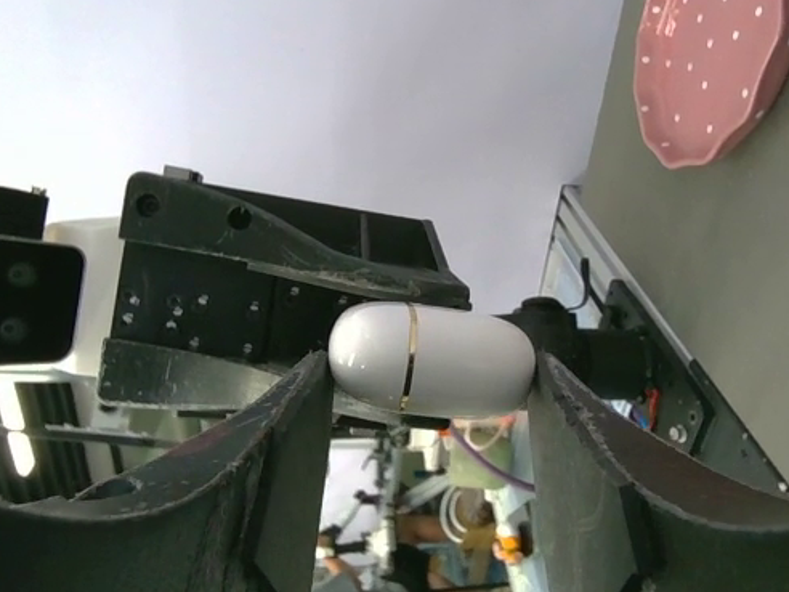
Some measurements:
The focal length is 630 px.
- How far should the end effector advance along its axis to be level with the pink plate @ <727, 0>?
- 356 millimetres
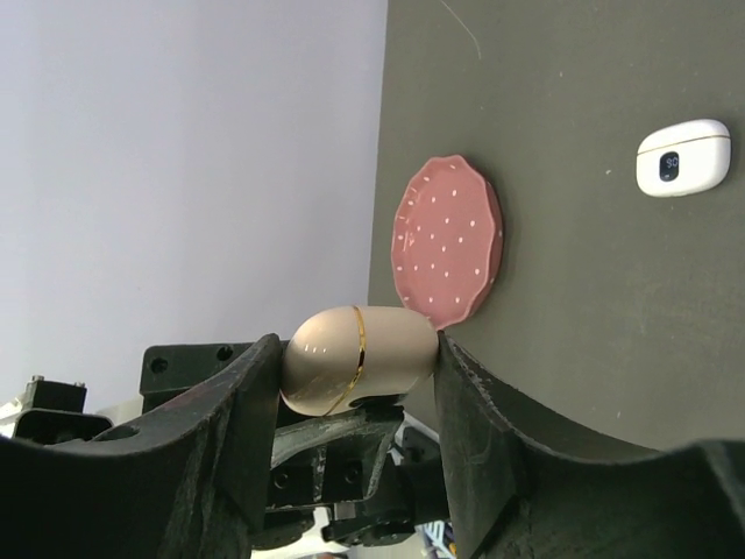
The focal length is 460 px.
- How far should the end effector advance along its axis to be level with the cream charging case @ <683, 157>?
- 159 millimetres
